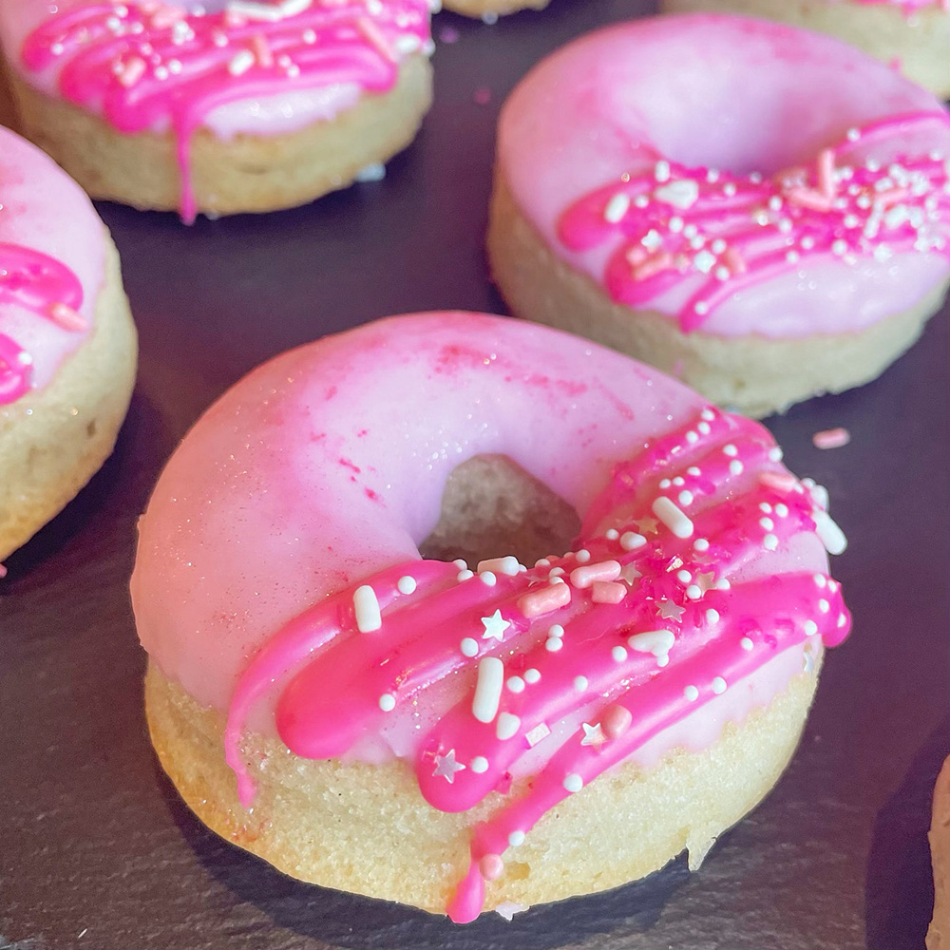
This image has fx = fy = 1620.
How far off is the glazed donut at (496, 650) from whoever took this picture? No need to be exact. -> Approximately 17 centimeters.
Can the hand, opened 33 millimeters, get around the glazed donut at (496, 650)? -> no
